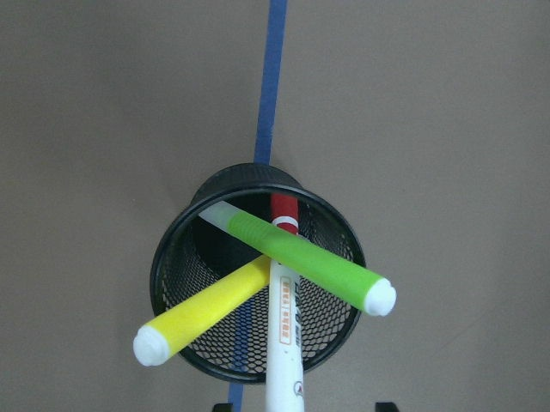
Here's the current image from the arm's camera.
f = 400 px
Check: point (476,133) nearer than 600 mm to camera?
yes

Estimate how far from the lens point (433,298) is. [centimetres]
28.4 cm

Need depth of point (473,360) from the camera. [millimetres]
299 mm

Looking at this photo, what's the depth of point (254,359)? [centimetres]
19.5 cm

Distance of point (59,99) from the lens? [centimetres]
23.2 cm

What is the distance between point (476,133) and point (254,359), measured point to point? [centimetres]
19.8 cm

